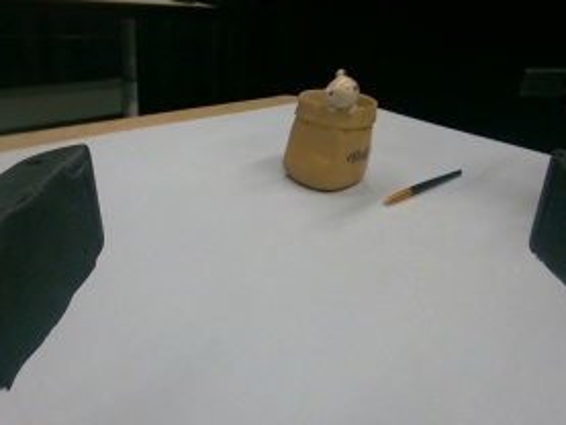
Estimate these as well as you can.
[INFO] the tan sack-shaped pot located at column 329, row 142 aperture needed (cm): 8
